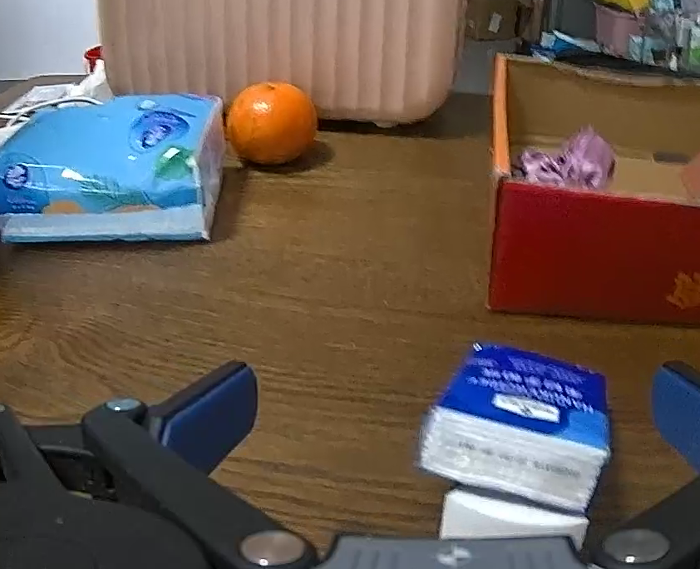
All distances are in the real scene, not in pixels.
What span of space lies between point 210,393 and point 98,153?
0.822ft

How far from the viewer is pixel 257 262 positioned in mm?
333

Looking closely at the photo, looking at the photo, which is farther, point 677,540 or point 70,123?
point 70,123

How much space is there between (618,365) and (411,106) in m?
0.28

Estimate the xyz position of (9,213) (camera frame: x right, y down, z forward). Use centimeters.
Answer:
(-20.2, -3.5, 32.5)

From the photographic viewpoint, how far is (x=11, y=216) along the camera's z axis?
32.6 centimetres

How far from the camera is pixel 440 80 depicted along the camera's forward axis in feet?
1.47

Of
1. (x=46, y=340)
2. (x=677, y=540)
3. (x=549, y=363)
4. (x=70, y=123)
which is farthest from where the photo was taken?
(x=70, y=123)

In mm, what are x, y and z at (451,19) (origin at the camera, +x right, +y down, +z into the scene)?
(71, -193, 421)

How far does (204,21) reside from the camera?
0.44 meters

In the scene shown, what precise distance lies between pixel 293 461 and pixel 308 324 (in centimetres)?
8.0

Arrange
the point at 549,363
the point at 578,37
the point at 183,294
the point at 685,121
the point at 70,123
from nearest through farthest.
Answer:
the point at 549,363 → the point at 183,294 → the point at 70,123 → the point at 685,121 → the point at 578,37

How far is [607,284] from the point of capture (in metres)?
0.27

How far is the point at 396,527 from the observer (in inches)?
7.79

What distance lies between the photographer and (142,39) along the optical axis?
46.1 cm

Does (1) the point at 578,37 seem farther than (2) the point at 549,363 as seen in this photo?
Yes

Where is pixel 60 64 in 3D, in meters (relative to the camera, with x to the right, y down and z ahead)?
(-1.538, -1.064, 2.822)

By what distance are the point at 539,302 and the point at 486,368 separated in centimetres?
8.9

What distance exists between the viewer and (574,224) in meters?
0.25

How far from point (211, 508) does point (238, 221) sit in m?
0.31

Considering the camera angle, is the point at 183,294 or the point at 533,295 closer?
the point at 533,295

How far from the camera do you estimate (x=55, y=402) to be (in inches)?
9.64

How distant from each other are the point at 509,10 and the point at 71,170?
13.252ft
